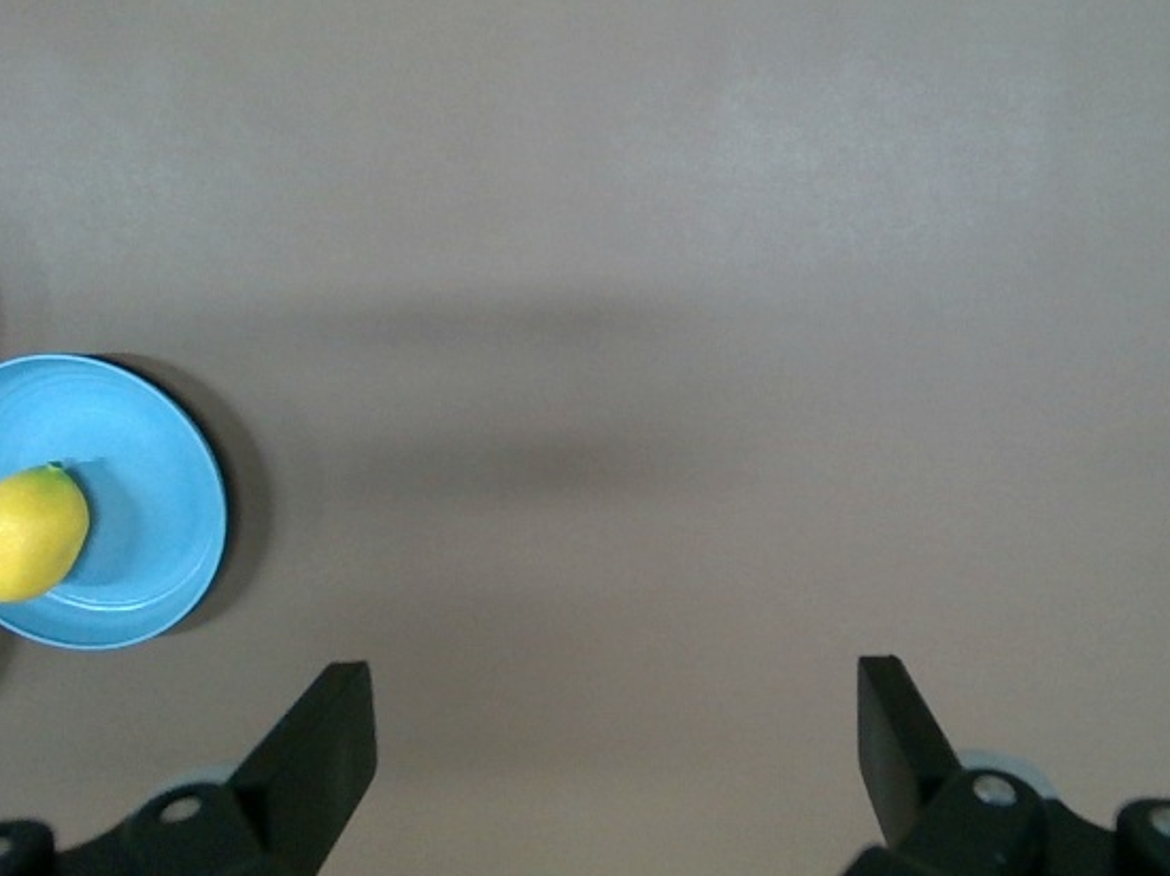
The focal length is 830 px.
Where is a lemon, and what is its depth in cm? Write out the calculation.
Pixel: (30, 532)
Edges: (39, 468), (39, 596)
Size in pixels = 596 - 468 = 128 px
Real size ≈ 7.8 cm
Distance = focal length · real size / size in pixels = 830 · 7.8 / 128 = 50.6 cm
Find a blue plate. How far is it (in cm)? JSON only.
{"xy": [154, 494], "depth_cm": 53.0}
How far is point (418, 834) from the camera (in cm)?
57.8
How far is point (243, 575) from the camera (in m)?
0.549
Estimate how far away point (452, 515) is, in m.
0.538
